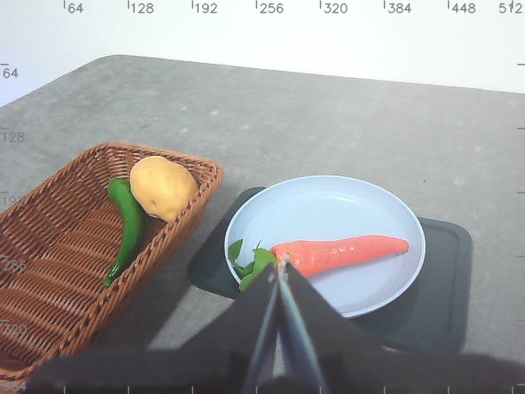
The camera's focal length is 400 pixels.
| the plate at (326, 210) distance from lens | 46.0 cm |
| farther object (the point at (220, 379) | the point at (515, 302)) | the point at (515, 302) |
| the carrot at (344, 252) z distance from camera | 37.7 cm |
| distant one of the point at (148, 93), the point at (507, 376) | the point at (148, 93) |
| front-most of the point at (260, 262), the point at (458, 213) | the point at (260, 262) |
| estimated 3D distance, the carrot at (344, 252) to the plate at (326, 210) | 9.1 cm |
